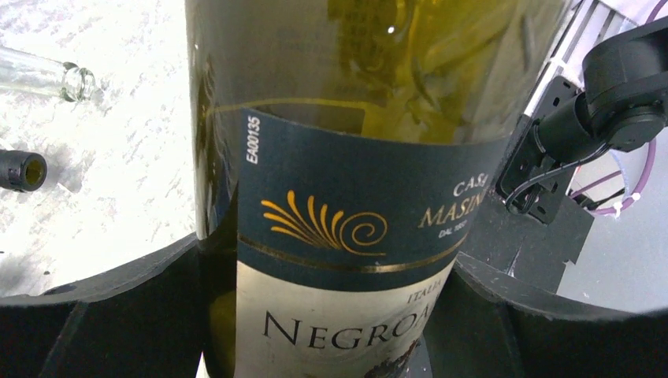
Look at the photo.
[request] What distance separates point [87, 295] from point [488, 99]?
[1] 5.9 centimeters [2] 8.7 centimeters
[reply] 2
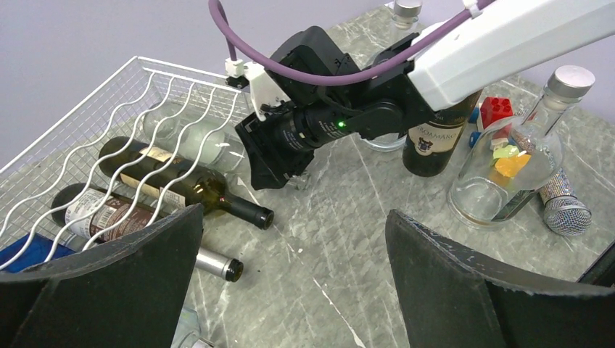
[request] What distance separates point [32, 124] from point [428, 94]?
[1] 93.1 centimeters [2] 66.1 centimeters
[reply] 2
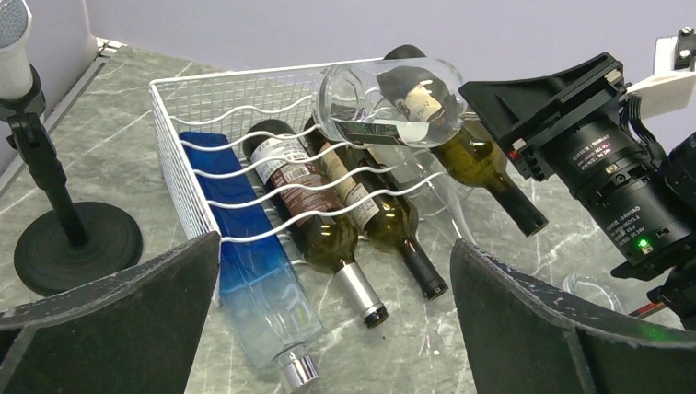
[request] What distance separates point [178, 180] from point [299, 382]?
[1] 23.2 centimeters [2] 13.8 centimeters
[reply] 1
